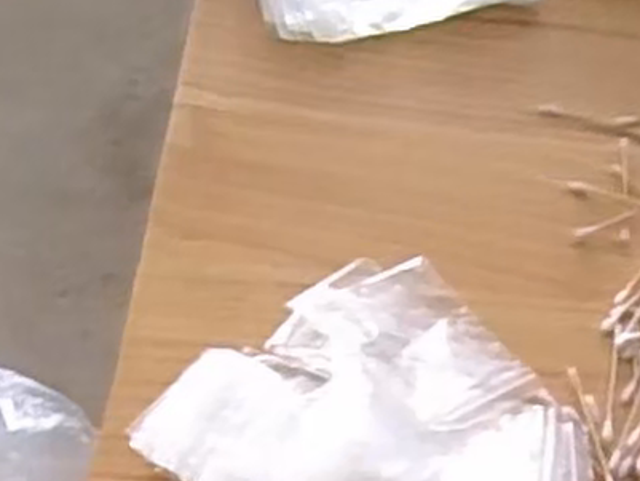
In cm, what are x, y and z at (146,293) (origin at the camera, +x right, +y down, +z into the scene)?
(-8.5, 2.6, 55.5)

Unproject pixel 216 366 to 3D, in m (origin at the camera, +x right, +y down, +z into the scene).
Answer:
(-0.049, 0.060, 0.532)

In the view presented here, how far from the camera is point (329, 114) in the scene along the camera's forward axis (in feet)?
2.15

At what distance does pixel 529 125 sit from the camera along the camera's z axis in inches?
25.85

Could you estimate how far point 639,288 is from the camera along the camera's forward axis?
22.56 inches

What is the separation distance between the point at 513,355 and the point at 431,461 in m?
0.09

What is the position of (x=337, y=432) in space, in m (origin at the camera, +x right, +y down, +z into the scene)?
(0.008, 0.085, 0.497)

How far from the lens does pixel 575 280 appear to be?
57.5 cm

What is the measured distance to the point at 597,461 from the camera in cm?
51.4

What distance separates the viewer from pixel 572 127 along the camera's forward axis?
0.65 metres

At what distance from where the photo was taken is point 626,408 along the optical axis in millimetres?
533

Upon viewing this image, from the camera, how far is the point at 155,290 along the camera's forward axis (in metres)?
0.56

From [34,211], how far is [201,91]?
61.3cm

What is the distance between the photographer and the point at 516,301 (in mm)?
572
